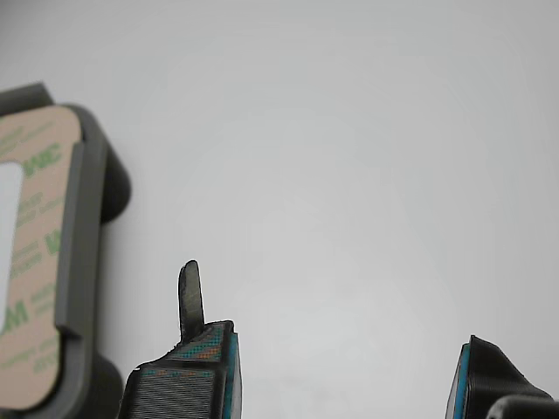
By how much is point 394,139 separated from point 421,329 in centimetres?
10.4

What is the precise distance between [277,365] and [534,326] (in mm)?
124

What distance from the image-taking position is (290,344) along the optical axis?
0.906ft

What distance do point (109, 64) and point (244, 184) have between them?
5.30 inches

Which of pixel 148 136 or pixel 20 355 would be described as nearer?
pixel 20 355

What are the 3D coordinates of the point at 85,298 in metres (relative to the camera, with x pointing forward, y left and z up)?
(0.252, 0.091, -0.033)

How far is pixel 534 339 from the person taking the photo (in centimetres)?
25.9

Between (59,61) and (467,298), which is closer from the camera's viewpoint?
(467,298)

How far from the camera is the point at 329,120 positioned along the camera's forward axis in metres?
0.324

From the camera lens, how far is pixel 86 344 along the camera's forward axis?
24.3cm

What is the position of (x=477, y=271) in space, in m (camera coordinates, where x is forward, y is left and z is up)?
(0.278, -0.090, -0.023)

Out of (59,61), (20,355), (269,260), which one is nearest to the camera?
(20,355)

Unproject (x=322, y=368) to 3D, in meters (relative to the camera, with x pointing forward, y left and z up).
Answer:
(0.269, -0.015, -0.066)

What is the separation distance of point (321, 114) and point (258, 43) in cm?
6.9

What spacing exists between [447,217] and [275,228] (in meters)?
0.086

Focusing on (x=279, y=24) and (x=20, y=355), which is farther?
(x=279, y=24)

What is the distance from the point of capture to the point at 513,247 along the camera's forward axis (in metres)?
0.280

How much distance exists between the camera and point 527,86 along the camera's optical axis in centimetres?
32.0

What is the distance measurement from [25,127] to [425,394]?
0.788 ft

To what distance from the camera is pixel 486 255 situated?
28.1 cm

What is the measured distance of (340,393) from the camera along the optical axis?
10.36 inches

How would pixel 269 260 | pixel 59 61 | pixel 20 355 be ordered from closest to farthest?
pixel 20 355, pixel 269 260, pixel 59 61

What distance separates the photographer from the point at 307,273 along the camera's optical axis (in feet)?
0.949
